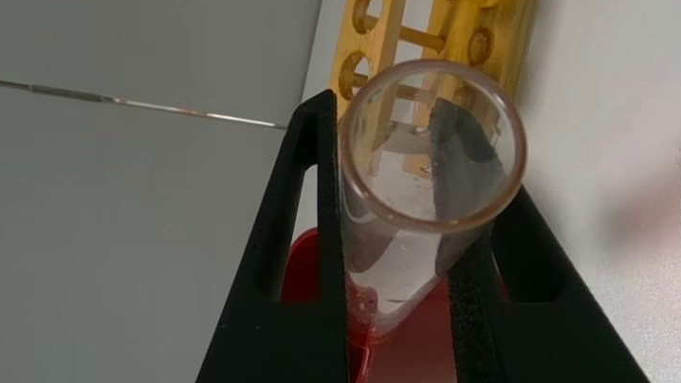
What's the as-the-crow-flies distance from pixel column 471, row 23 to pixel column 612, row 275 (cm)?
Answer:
Around 14.2 centimeters, point to point.
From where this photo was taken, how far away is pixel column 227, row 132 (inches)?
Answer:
Around 18.4 inches.
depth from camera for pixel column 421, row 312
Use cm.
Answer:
The camera is 26.2 centimeters from pixel column 421, row 312.
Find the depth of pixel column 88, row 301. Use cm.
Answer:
Close to 44.8 centimeters.
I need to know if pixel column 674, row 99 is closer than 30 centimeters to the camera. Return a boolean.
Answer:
True
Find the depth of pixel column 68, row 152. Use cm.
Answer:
41.1 centimeters.
